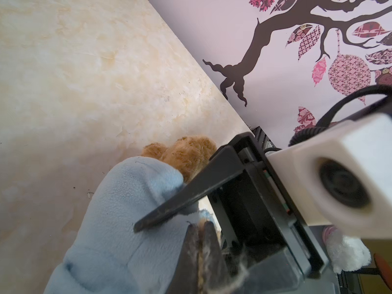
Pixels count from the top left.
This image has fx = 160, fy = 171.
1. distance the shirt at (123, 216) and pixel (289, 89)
65.4cm
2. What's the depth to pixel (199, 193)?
10.6cm
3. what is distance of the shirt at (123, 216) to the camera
12.0cm
